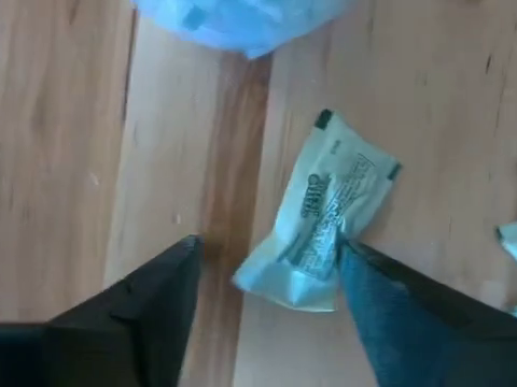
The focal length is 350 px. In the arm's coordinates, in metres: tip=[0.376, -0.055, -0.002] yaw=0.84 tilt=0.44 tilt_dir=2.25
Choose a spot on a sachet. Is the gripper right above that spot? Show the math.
Sachet: pixel (290, 282)
Spot straight below the gripper: (276, 258)
Error right in the picture ≈ 0.003 m
Error up in the picture ≈ -0.007 m
Picture right, in the arm's axes = (cos(yaw), sin(yaw)) = (cos(0.84), sin(0.84)) = (0.667, 0.745)
Picture up, in the arm's axes = (-sin(yaw), cos(yaw)) = (-0.745, 0.667)
Move = error right · picture right + error up · picture up = 0.003 · (0.667, 0.745) + (-0.007) · (-0.745, 0.667) = (0.007, -0.002) m
New position = tip + move = (0.376, -0.055) + (0.007, -0.002) = (0.383, -0.057) m
Length of the move = √(0.007² + (-0.002)²) = 0.007 m
Lined up (within 0.02 m)? 0.007 < 0.02, so yes
